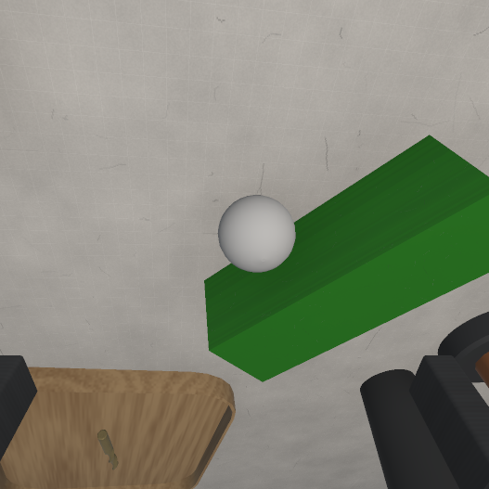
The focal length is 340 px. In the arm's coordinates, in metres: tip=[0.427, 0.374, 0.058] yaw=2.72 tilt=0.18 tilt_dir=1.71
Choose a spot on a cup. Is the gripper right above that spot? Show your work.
Cup: pixel (403, 434)
Going straight down, the gripper lands at: (205, 184)
Offset right in the picture: about 0.153 m
Offset up in the picture: about -0.216 m
Picture right, in the arm's axes = (cos(yaw), sin(yaw)) = (cos(2.72), sin(2.72)) = (-0.912, 0.409)
Picture up, in the arm's axes = (-sin(yaw), cos(yaw)) = (-0.409, -0.912)
Move = offset right * picture right + offset up * picture up = 0.153 * (-0.912, 0.409) + (-0.216) * (-0.409, -0.912) = (-0.051, 0.260) m
Target = tip + move = (0.427, 0.374) + (-0.051, 0.260) = (0.376, 0.634) m
Length of the move = sqrt((-0.051)^2 + 0.260^2) = 0.265 m
Lined up (within 0.02 m)? 0.265 >= 0.02, so no
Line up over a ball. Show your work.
Ball: pixel (256, 233)
Going straight down, the gripper lands at: (205, 184)
Offset right in the picture: about 0.022 m
Offset up in the picture: about -0.007 m
Picture right, in the arm's axes = (cos(yaw), sin(yaw)) = (cos(2.72), sin(2.72)) = (-0.912, 0.409)
Picture up, in the arm's axes = (-sin(yaw), cos(yaw)) = (-0.409, -0.912)
Move = offset right * picture right + offset up * picture up = 0.022 * (-0.912, 0.409) + (-0.007) * (-0.409, -0.912) = (-0.017, 0.015) m
Target = tip + move = (0.427, 0.374) + (-0.017, 0.015) = (0.410, 0.389) m
Length of the move = sqrt((-0.017)^2 + 0.015^2) = 0.023 m
Lined up to begin with (within 0.02 m)? 0.023 >= 0.02, so no
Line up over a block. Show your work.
Block: pixel (356, 263)
Going straight down, the gripper lands at: (205, 184)
Offset right in the picture: about 0.066 m
Offset up in the picture: about -0.016 m
Picture right, in the arm's axes = (cos(yaw), sin(yaw)) = (cos(2.72), sin(2.72)) = (-0.912, 0.409)
Picture up, in the arm's axes = (-sin(yaw), cos(yaw)) = (-0.409, -0.912)
Move = offset right * picture right + offset up * picture up = 0.066 * (-0.912, 0.409) + (-0.016) * (-0.409, -0.912) = (-0.054, 0.042) m
Target = tip + move = (0.427, 0.374) + (-0.054, 0.042) = (0.373, 0.416) m
Length of the move = sqrt((-0.054)^2 + 0.042^2) = 0.068 m
Lined up to begin with (within 0.02 m)? 0.068 >= 0.02, so no
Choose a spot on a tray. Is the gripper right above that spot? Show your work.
Tray: pixel (131, 422)
Going straight down, the gripper lands at: (205, 184)
Offset right in the picture: about -0.082 m
Offset up in the picture: about -0.262 m
Picture right, in the arm's axes = (cos(yaw), sin(yaw)) = (cos(2.72), sin(2.72)) = (-0.912, 0.409)
Picture up, in the arm's axes = (-sin(yaw), cos(yaw)) = (-0.409, -0.912)
Move = offset right * picture right + offset up * picture up = -0.082 * (-0.912, 0.409) + (-0.262) * (-0.409, -0.912) = (0.182, 0.205) m
Target = tip + move = (0.427, 0.374) + (0.182, 0.205) = (0.609, 0.579) m
Length of the move = sqrt(0.182^2 + 0.205^2) = 0.274 m
Lined up (within 0.02 m)? 0.274 >= 0.02, so no
